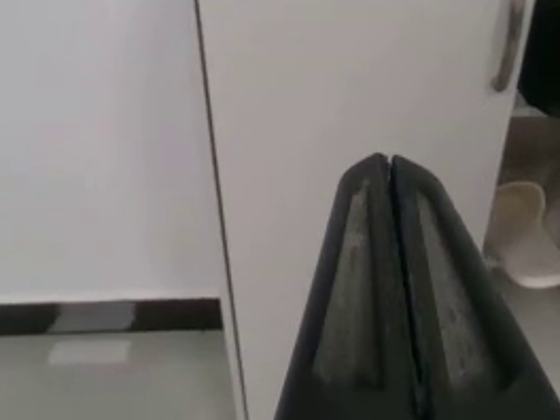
* **relative depth point x=124, y=368 wrt point x=442, y=109:** 483 mm
* **point x=342, y=64 distance from viewpoint:** 528 mm
* **lens-to-point x=533, y=30 distance:** 678 mm
